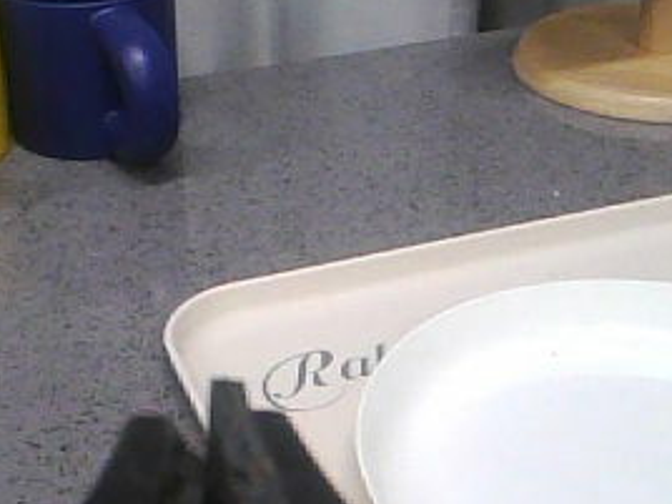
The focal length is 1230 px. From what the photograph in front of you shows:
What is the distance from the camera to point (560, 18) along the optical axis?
0.723 meters

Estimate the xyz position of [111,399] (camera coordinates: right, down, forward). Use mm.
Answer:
(-78, 52, 426)

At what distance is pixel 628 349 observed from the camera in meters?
0.445

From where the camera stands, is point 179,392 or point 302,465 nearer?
point 302,465

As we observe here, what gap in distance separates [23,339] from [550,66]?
336 mm

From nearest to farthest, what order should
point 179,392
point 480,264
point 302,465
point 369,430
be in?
1. point 302,465
2. point 369,430
3. point 179,392
4. point 480,264

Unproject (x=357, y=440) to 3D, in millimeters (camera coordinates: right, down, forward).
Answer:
(6, 57, 378)

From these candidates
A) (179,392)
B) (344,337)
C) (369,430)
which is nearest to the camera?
(369,430)

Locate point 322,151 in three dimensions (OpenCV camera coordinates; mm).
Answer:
(-7, -49, 602)

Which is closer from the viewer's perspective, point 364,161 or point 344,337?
point 344,337

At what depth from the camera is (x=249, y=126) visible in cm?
62.9

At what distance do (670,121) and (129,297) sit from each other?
292 millimetres

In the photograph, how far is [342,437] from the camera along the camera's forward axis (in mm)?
409

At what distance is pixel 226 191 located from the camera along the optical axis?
566 millimetres

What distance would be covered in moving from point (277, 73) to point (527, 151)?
16.2cm

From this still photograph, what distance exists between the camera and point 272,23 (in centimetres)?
70.6

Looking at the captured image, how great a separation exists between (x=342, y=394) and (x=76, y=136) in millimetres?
229

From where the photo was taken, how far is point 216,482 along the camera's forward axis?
105 mm

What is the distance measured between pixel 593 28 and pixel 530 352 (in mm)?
321

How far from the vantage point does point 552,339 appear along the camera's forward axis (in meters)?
0.447

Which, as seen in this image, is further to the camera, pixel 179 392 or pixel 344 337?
pixel 344 337

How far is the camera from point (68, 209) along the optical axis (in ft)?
1.806

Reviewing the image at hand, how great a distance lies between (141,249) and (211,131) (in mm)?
124
